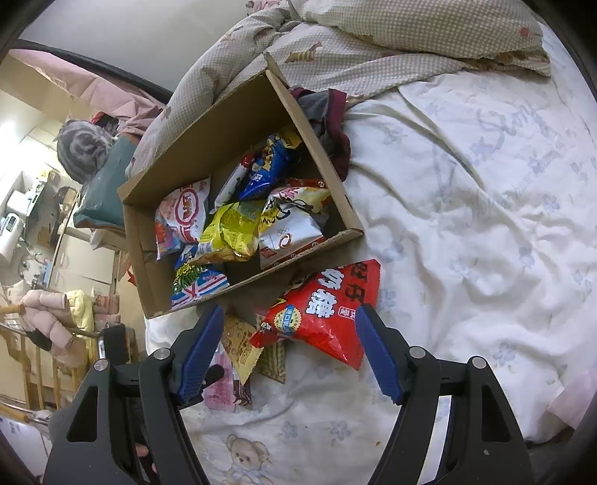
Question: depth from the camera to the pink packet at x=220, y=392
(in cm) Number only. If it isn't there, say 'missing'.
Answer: 25.5

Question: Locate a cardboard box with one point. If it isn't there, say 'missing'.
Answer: x=316, y=149

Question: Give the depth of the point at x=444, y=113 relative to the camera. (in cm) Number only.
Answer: 19.4

